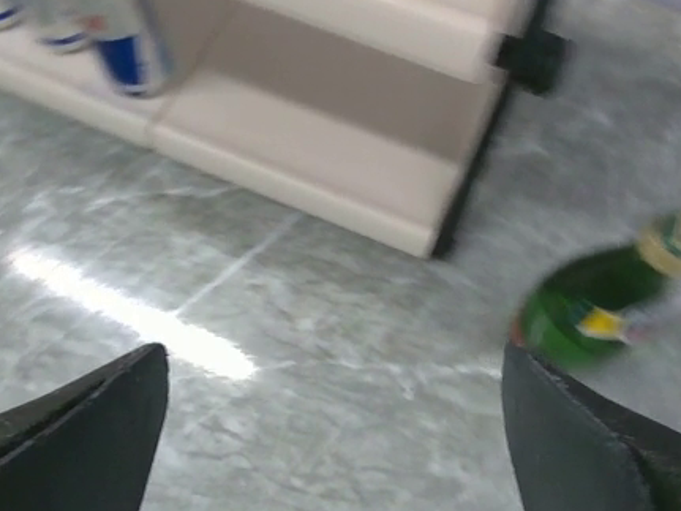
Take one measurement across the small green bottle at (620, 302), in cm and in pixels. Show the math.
Physical size ≈ 5.2 cm
Edge pixels: (595, 252), (638, 337)
Size in the image = √((638 − 595)² + (337 − 252)²) = 95 px
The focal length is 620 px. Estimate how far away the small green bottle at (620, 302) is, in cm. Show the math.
Depth = focal length × physical size ÷ size in the image = 620 × 5.2 ÷ 95 = 33.9 cm
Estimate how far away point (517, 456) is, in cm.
13.1
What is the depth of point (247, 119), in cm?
47.8
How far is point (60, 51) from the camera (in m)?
0.491
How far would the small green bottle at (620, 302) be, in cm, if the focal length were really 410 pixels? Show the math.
Depth = focal length × physical size ÷ size in the image = 410 × 5.2 ÷ 95 = 22.4 cm
